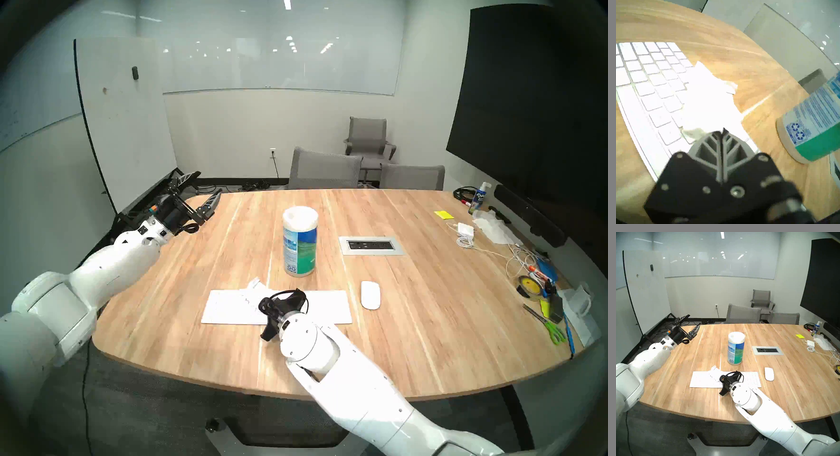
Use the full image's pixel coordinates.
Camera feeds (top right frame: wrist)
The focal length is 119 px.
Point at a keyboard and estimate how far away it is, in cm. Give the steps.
Location: (646, 86)
Edges: (622, 115), (686, 94)
Size in the image = √((686 − 622)² + (115 − 94)²) = 67 px
Real size ≈ 6.9 cm
Distance = focal length × real size / size in the image = 119 × 6.9 / 67 = 12.3 cm
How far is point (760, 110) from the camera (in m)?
0.234
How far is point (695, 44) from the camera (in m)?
0.267
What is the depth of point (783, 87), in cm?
44.0
